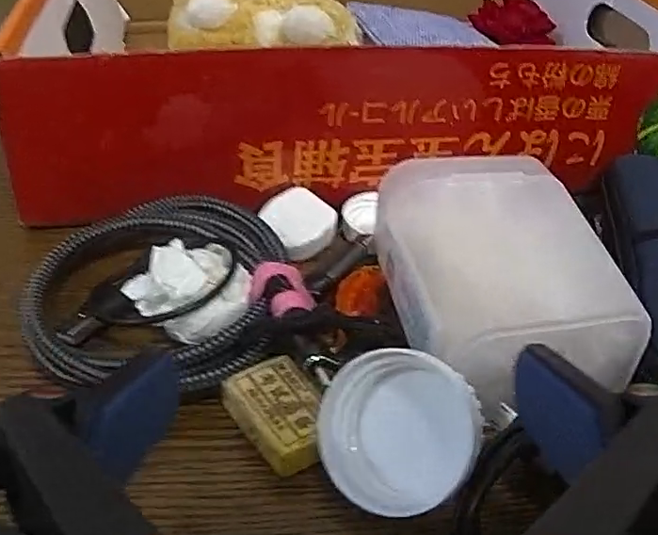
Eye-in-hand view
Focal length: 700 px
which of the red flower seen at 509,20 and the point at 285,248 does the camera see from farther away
I think the red flower seen at 509,20.
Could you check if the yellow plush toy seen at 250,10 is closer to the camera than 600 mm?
yep
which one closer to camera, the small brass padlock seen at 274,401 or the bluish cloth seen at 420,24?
The small brass padlock is in front.
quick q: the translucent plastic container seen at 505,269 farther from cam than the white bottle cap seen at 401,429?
yep
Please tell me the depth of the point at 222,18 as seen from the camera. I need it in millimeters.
Approximately 331 mm.
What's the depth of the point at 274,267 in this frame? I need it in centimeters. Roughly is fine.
The depth is 22 cm.
